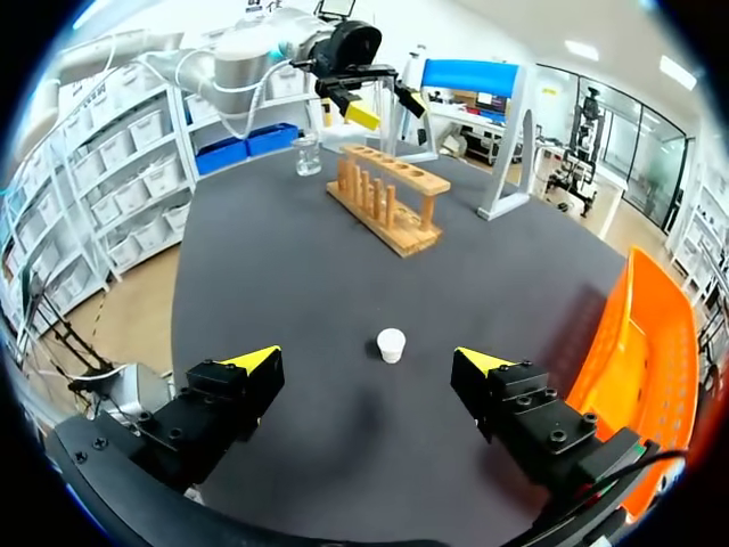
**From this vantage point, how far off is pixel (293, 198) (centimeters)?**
approximately 43.3 cm

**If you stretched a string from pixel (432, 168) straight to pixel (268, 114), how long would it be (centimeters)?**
approximately 215.6 cm

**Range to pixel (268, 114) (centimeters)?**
approximately 186.9 cm

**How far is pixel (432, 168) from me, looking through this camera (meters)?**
approximately 0.537 m

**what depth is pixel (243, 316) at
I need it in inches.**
approximately 9.2 in

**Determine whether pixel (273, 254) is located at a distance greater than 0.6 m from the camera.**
no

